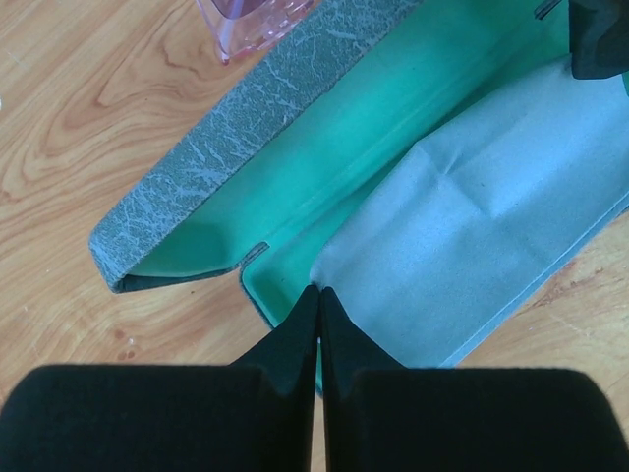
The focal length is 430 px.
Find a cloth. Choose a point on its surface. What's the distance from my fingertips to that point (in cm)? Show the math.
Where the fingertips would meet: at (320, 293), depth ≈ 14.9 cm
Cloth: at (503, 191), depth ≈ 14.4 cm
Forward = object depth - fingertip depth = 14.4 - 14.9 = -0.5 cm
Right of the fingertips ≈ 6.2 cm
Down from the fingertips ≈ -3.5 cm
Total distance = √(forward² + right² + down²) = √((-0.5)² + 6.2² + (-3.5)²) = 7.1 cm
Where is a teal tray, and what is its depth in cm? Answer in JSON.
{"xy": [463, 46], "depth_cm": 13.9}
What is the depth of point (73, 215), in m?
0.205
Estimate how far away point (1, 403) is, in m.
0.227
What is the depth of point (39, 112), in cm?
20.4
